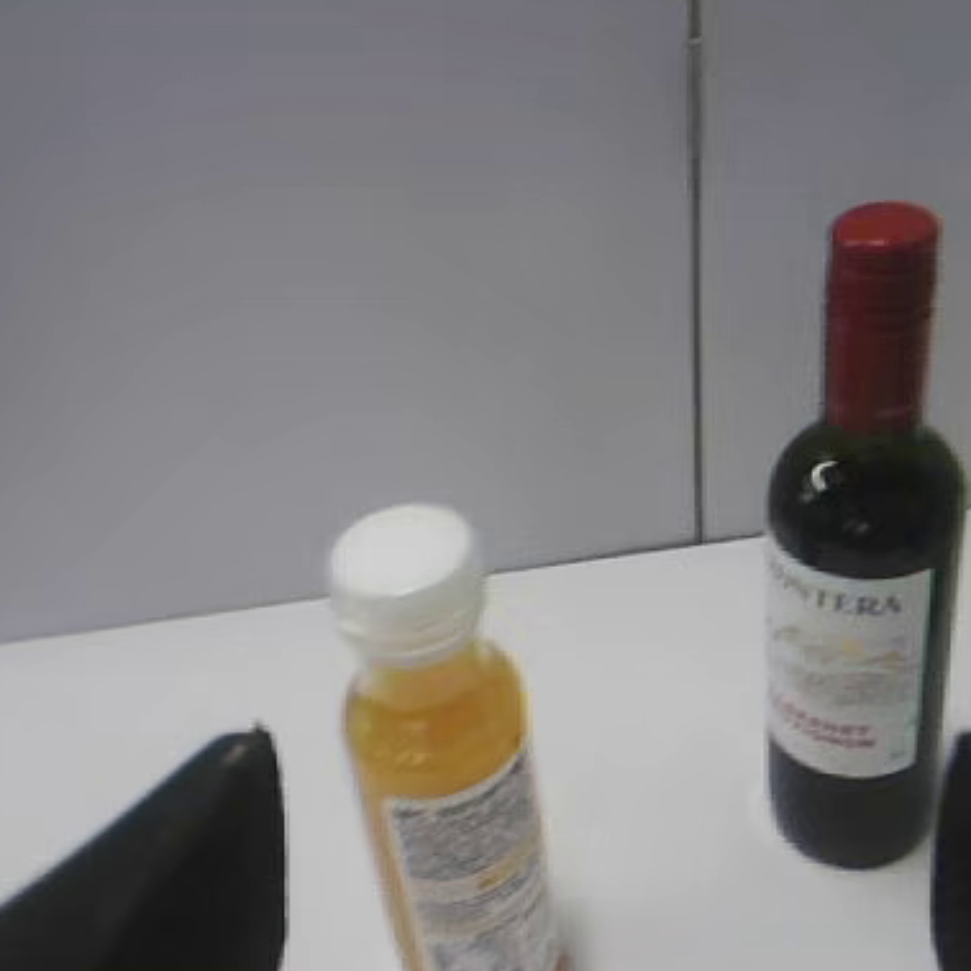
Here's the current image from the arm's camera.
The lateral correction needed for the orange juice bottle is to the left.
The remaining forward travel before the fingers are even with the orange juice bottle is 7 in.
